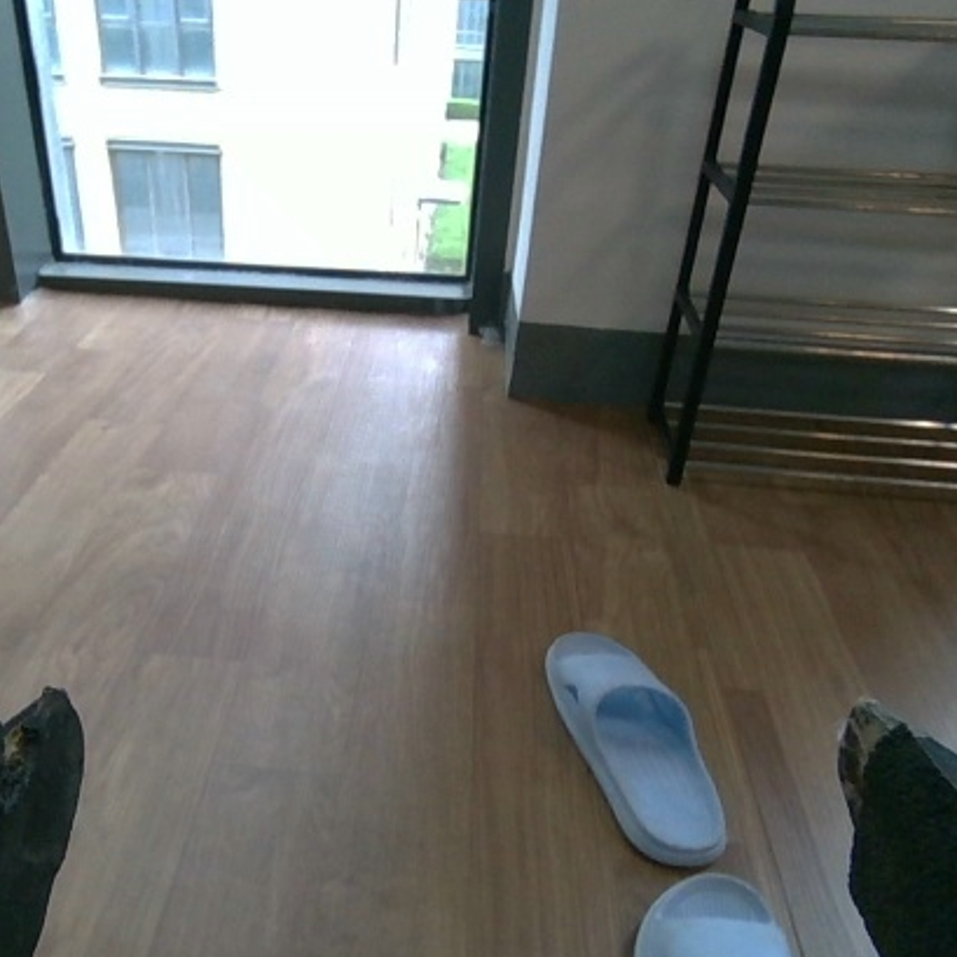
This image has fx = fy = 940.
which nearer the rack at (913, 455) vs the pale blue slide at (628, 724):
pale blue slide
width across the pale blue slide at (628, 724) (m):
0.090
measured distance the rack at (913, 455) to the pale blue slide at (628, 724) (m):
0.712
